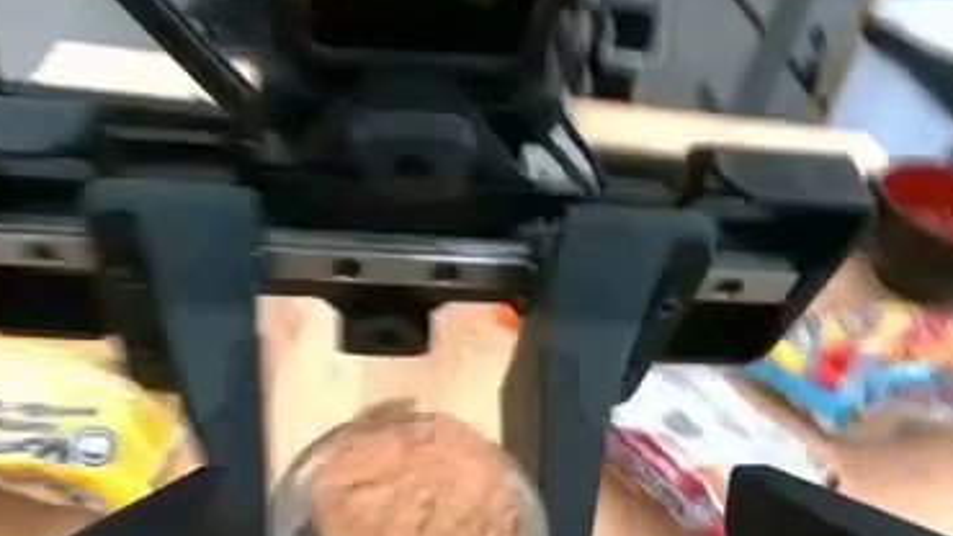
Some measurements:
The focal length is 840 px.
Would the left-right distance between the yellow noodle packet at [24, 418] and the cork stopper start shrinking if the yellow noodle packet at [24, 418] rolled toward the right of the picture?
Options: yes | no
yes
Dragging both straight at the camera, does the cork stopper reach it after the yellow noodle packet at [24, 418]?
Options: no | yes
no
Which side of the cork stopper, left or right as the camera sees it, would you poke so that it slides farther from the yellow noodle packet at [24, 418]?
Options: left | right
left
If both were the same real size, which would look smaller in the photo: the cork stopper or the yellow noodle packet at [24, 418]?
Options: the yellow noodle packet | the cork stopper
the yellow noodle packet
